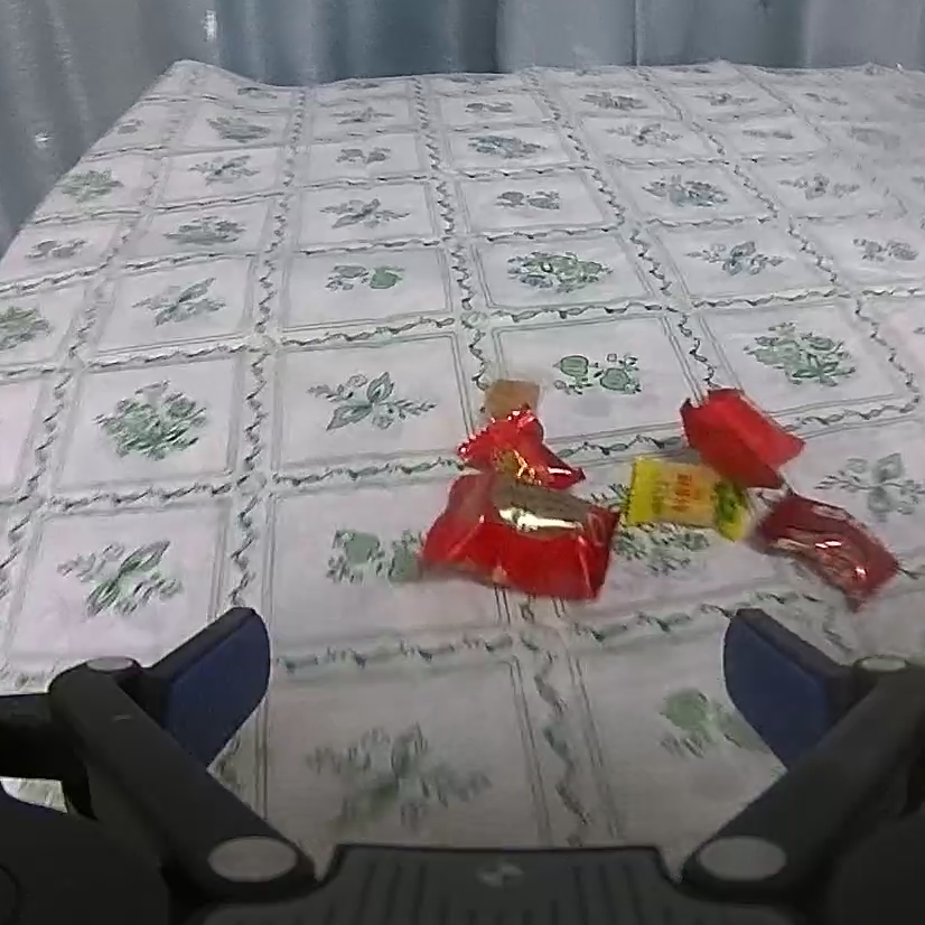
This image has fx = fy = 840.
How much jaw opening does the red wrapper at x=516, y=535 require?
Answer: about 1.4 inches
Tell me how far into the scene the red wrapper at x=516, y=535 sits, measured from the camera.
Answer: about 11.0 inches
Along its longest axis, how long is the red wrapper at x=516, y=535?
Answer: about 2.4 inches
